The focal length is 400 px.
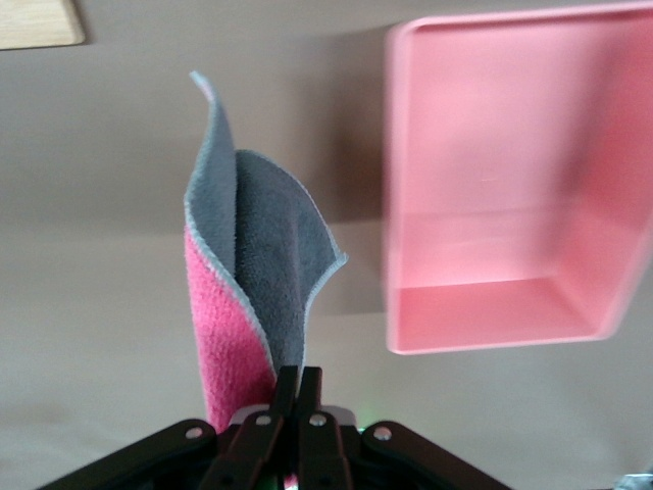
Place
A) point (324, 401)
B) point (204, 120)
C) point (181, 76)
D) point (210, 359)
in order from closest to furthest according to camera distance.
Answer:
point (210, 359), point (181, 76), point (204, 120), point (324, 401)

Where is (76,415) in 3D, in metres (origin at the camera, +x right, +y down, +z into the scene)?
(-0.401, 0.268, 0.619)

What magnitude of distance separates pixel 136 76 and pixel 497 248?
43.0cm

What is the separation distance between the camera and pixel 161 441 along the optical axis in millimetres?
106

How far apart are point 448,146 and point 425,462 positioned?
36.0 cm

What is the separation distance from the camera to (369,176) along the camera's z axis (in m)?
0.421

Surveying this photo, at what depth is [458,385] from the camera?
620 mm

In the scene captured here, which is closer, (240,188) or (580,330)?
(240,188)

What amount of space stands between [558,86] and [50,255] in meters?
0.576

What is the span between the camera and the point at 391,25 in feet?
1.129

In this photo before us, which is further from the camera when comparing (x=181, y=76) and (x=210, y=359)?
(x=181, y=76)

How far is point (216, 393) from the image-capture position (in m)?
0.142

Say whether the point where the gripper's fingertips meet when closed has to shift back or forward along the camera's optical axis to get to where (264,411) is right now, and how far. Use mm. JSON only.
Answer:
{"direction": "back", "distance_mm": 41}

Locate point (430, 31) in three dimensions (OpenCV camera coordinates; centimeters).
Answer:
(8.9, -19.1, 34.7)

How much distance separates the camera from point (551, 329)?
43.9cm

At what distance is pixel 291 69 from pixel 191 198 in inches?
9.71

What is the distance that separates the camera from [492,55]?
361 millimetres

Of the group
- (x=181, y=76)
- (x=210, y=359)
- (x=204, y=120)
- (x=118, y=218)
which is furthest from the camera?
(x=118, y=218)

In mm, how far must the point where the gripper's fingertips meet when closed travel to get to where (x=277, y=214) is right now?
86

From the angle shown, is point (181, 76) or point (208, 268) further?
point (181, 76)

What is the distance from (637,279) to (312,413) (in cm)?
57.1

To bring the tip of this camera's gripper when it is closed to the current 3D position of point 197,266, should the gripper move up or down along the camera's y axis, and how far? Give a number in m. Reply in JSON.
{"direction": "up", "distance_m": 0.052}

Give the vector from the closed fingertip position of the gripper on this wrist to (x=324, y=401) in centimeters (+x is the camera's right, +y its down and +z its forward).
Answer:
(0.4, 18.8, 46.5)

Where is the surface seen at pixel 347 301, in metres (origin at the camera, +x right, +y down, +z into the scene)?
(0.024, 0.072, 0.516)

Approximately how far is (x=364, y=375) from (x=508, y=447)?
1.168ft

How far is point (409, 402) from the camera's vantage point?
0.640m

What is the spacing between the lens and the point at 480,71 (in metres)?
0.368
